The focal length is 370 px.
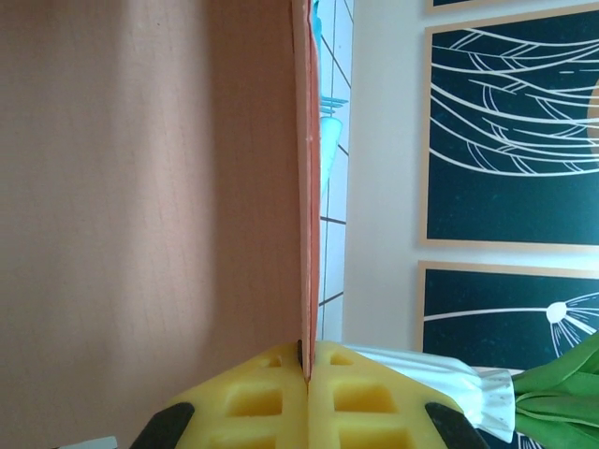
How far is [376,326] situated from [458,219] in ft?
0.65

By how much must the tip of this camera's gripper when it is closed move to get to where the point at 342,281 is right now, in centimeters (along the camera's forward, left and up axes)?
(43.0, -5.8, -4.0)

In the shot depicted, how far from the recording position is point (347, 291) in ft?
1.85

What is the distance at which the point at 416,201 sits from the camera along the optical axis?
0.54m

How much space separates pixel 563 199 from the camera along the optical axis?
18.99 inches

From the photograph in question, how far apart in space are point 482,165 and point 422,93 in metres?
0.14

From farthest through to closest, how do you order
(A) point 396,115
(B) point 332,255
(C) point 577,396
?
(A) point 396,115 → (B) point 332,255 → (C) point 577,396

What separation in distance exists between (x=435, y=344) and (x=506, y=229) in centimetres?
18.9

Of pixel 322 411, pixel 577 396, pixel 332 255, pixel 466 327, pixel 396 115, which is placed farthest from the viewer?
pixel 396 115

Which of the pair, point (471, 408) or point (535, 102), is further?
point (535, 102)

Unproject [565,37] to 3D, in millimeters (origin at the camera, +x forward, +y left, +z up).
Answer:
(489, -356, 255)

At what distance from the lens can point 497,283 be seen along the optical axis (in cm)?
50.5

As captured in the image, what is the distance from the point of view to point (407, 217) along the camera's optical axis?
54.6 cm

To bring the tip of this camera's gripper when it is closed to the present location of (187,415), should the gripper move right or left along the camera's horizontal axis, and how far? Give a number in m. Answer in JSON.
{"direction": "left", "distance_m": 0.020}

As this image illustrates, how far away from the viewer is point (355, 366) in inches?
3.01

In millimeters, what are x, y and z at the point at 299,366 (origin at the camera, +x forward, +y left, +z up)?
(77, 0, -29)

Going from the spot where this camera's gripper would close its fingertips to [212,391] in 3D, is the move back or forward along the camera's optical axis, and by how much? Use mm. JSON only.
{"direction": "back", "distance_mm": 26}

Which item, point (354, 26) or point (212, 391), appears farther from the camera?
point (354, 26)

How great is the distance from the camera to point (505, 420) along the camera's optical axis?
0.883 feet

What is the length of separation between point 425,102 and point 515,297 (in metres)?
0.30

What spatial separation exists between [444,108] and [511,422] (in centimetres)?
41.8

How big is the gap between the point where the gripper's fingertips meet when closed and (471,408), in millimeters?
246

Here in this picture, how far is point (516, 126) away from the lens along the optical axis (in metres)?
0.51

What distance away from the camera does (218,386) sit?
6.9cm

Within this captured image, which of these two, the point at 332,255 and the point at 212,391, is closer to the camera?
the point at 212,391

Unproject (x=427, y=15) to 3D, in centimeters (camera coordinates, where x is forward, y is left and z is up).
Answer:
(54.8, -19.2, 31.9)

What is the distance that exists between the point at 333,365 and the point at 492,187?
0.52m
